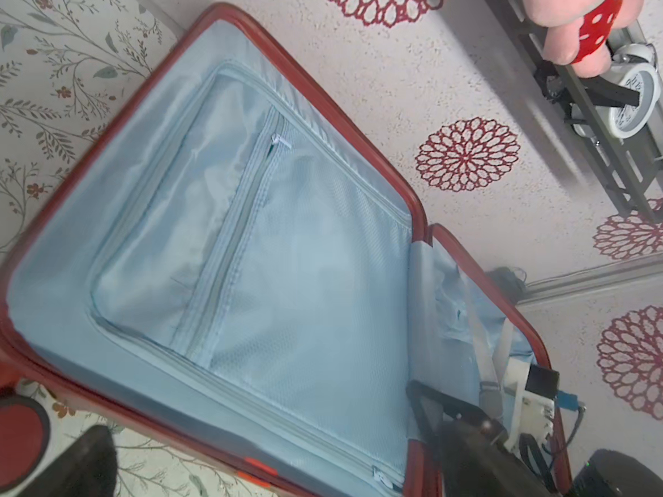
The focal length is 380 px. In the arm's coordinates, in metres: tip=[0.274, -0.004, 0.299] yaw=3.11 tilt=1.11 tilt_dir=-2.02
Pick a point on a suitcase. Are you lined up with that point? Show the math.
Suitcase: pixel (230, 290)
Going straight down, the gripper lands at: (52, 443)
Offset right in the picture ≈ 0.085 m
Offset up in the picture ≈ 0.107 m
Picture right, in the arm's axes = (cos(yaw), sin(yaw)) = (cos(3.11), sin(3.11)) = (-1.000, 0.032)
Picture up, in the arm's axes = (-sin(yaw), cos(yaw)) = (-0.032, -1.000)
Move = offset right · picture right + offset up · picture up = 0.085 · (-1.000, 0.032) + 0.107 · (-0.032, -1.000) = (-0.088, -0.104) m
Goal = tip + move = (0.274, -0.004) + (-0.088, -0.104) = (0.186, -0.108) m
Distance to move = √((-0.088)² + (-0.104)²) = 0.136 m
Lined up (within 0.02 m)? 0.136 ≥ 0.02, so no
